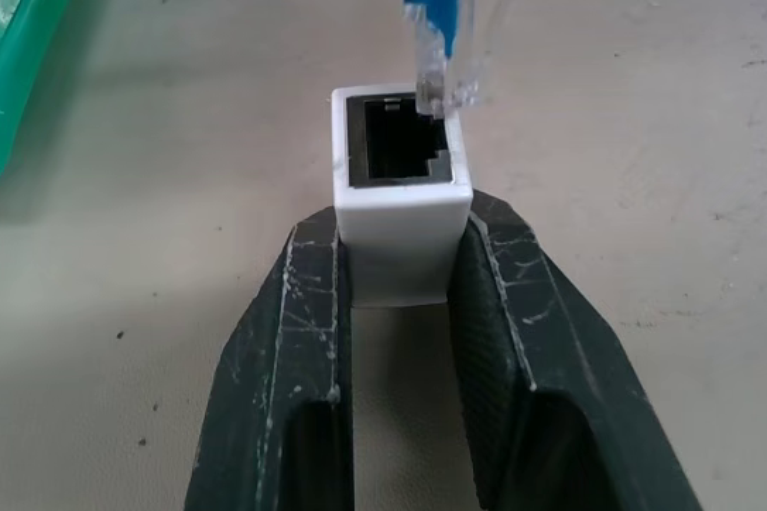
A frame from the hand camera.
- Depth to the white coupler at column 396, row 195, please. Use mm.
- 75 millimetres
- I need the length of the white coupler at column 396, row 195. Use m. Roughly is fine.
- 0.04 metres
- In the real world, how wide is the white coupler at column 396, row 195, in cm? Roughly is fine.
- 2 centimetres
